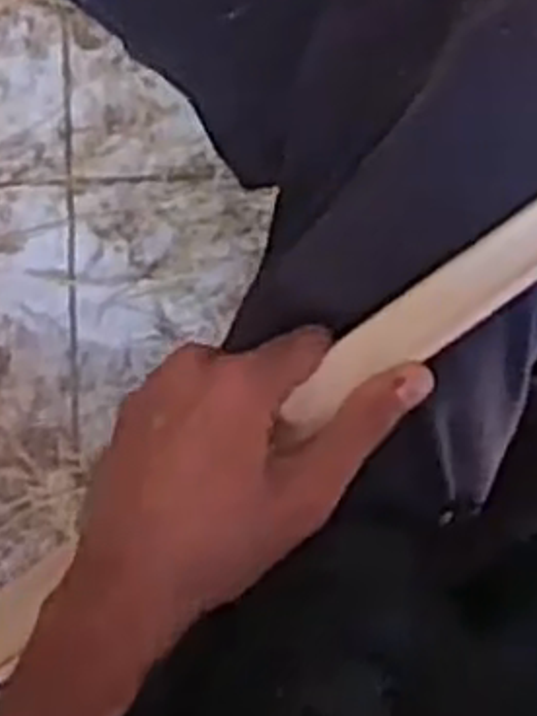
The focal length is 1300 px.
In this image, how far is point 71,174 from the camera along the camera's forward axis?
1.043 metres

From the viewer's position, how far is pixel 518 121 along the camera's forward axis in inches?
22.00

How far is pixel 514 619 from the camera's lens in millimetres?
522

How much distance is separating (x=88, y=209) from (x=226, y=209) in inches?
4.42

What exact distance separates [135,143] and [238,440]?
58.7cm

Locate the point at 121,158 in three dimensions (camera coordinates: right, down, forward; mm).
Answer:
(-119, -162, 1043)

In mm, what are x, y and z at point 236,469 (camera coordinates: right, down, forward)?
(-12, 42, 502)

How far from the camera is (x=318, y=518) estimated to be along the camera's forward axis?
51.4 cm

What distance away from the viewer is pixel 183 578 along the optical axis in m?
0.497

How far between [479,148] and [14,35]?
589mm

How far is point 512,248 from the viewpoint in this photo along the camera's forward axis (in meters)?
0.519

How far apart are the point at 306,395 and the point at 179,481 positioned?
6.9 centimetres

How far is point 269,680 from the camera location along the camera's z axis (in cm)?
52.8

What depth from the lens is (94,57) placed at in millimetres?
1048

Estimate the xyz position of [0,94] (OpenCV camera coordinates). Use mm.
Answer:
(-221, -217, 1051)

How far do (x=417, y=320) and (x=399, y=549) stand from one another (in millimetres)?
92

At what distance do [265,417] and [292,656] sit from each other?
0.097 m

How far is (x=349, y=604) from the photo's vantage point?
52.3 centimetres
